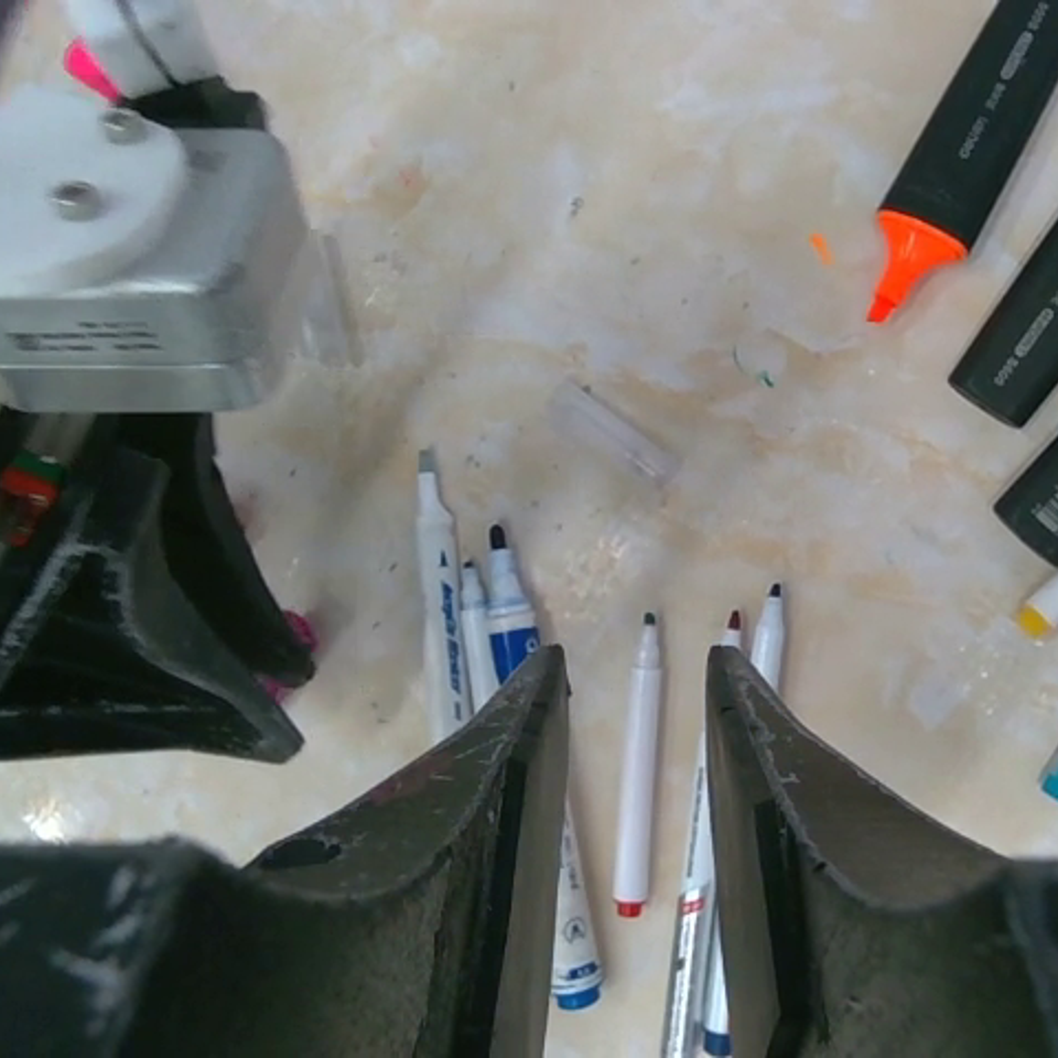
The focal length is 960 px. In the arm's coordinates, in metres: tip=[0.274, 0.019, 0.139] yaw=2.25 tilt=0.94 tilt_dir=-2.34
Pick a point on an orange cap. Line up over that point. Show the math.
Orange cap: at (926, 247)
Spot straight below the gripper: (721, 635)
Gap right in the picture ≈ 0.058 m
Gap up in the picture ≈ 0.105 m
Picture right, in the arm's axes = (cos(yaw), sin(yaw)) = (cos(2.25), sin(2.25)) = (-0.628, 0.778)
Picture up, in the arm's axes = (-sin(yaw), cos(yaw)) = (-0.778, -0.628)
Move = gap right × picture right + gap up × picture up = 0.058 × (-0.628, 0.778) + 0.105 × (-0.778, -0.628) = (-0.118, -0.021) m
New position = tip + move = (0.274, 0.019) + (-0.118, -0.021) = (0.156, -0.002) m
Distance to move = √((-0.118)² + (-0.021)²) = 0.120 m
Lined up before moving (within 0.02 m)? 0.120 ≥ 0.02, so no
